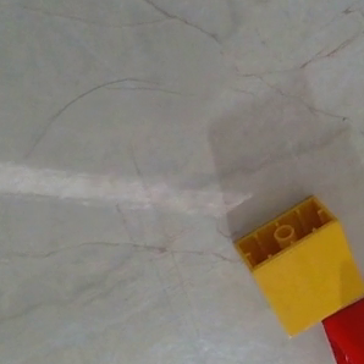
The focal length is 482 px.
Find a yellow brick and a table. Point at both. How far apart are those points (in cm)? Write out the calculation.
Yellow brick: at (300, 264), depth: about 15.1 cm
Table: at (34, 66), depth: about 11.7 cm
Offset across the image: about 9.2 cm
Depth offset = 15.1 - 11.7 = 3.4 cm
Total distance = sqrt(offset across the image^2 + depth offset^2) = sqrt(9.2^2 + 3.4^2) = 9.8 cm
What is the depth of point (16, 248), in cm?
13.9
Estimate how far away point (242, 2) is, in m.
0.124
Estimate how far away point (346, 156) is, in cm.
15.6
